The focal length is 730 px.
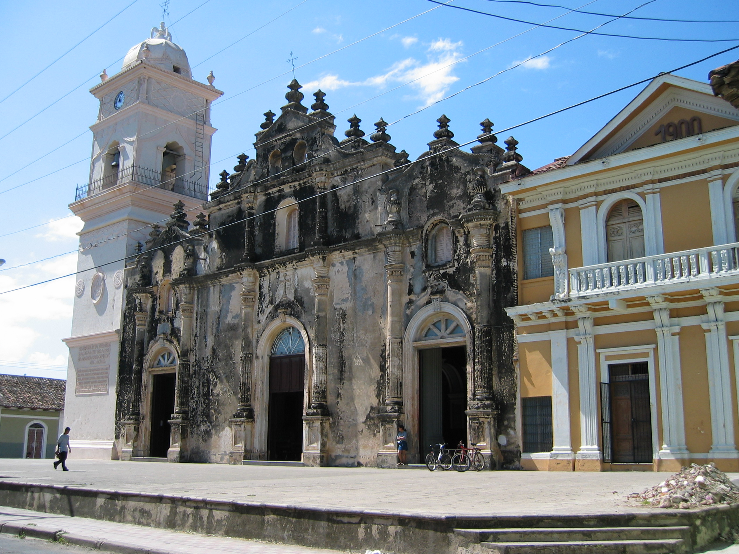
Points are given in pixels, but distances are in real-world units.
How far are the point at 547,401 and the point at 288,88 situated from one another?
1545cm

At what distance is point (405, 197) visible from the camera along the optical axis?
22065mm

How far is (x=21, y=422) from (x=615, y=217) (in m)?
36.3

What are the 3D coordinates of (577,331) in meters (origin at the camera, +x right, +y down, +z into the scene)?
(5.02, 1.33, 17.69)

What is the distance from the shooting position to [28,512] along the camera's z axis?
12.9 meters

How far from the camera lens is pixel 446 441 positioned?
23.2m

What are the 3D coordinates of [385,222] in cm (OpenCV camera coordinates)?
(48, -169, 2240)

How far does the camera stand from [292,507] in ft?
28.7

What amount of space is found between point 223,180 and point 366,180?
774 cm

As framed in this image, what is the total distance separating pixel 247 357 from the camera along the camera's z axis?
25.3 metres

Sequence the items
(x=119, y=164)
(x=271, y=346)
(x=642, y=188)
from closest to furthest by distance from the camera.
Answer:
1. (x=642, y=188)
2. (x=271, y=346)
3. (x=119, y=164)

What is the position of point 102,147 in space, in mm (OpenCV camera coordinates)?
(-12717, -6147, 34610)

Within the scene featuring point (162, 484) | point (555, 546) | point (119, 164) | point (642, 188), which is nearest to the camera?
point (555, 546)

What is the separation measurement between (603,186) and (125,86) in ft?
81.1

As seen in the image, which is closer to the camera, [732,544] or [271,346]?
[732,544]

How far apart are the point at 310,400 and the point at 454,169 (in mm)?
8401

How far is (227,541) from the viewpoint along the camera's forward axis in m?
9.11

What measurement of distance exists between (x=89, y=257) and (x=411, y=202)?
18185 millimetres

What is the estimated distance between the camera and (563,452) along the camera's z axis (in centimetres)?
1737

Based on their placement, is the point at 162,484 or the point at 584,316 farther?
the point at 584,316

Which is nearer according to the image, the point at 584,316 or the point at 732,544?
the point at 732,544

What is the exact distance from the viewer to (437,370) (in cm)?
2163

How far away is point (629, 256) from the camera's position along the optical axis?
17480mm
